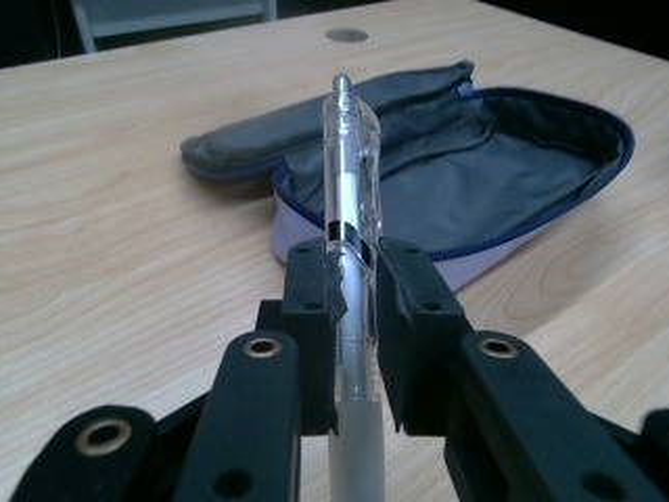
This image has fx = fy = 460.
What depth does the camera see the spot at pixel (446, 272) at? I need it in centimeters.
19.9 cm
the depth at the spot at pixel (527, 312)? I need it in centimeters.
23.3 cm
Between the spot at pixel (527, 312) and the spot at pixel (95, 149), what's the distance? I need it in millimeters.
304 mm
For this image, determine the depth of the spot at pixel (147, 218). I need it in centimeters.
26.8 cm
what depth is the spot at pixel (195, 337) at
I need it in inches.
8.2 in
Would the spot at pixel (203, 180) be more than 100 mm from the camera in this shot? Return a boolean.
true
